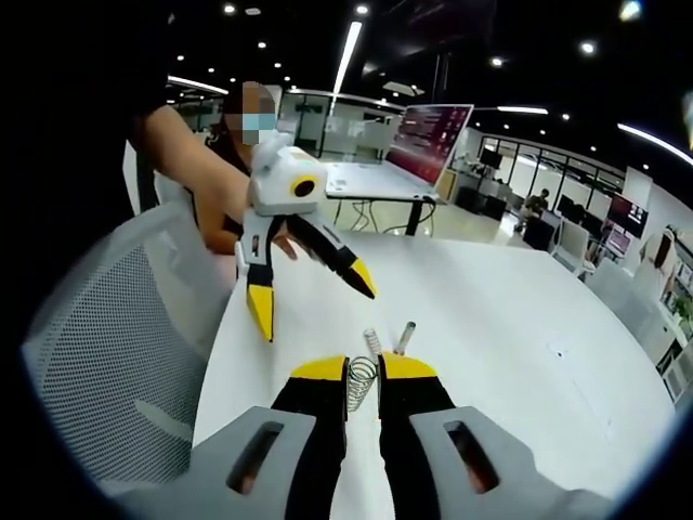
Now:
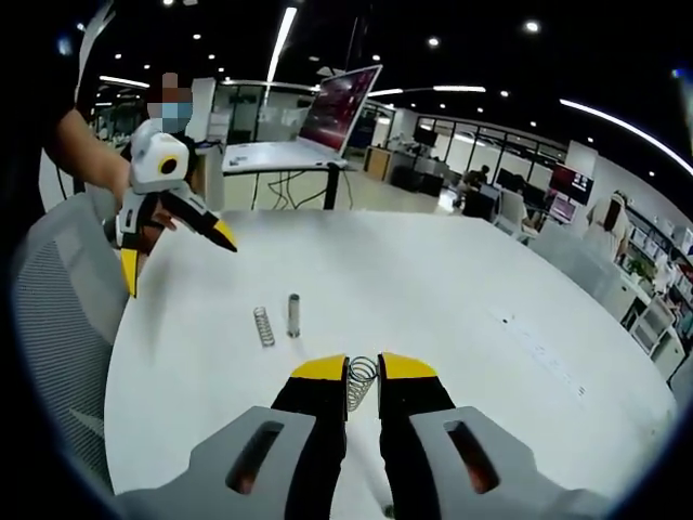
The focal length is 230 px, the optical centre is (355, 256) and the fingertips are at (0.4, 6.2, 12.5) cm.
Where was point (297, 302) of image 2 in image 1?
[412, 329]
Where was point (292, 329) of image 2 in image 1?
[399, 349]
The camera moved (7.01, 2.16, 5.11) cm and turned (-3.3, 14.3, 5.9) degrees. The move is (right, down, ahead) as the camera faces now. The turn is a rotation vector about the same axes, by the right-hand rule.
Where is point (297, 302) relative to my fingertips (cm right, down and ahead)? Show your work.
Same point in image 1: (412, 329)
Lens distortion: too large to triangulate
Depth by eye ≈ 22.7 cm
Right of the camera ≈ -5.9 cm
Down from the camera ≈ 4.7 cm
From the fingertips = (right, down, depth) - fingertips = (-5.9, 4.7, 22.7) - (0.4, 6.2, 12.5) = (-6.3, -1.5, 10.2) cm
Would the fingertips close on that exact spot? no
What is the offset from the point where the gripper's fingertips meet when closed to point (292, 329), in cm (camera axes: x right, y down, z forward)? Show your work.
Same point in image 1: (399, 349)
Lens distortion: too large to triangulate
Depth by eye ≈ 24.7 cm
Right of the camera ≈ -7.1 cm
Down from the camera ≈ 8.4 cm
From the fingertips = (right, down, depth) - fingertips = (-7.1, 8.4, 24.7) - (0.4, 6.2, 12.5) = (-7.5, 2.2, 12.2) cm
Would the fingertips close on that exact spot? no
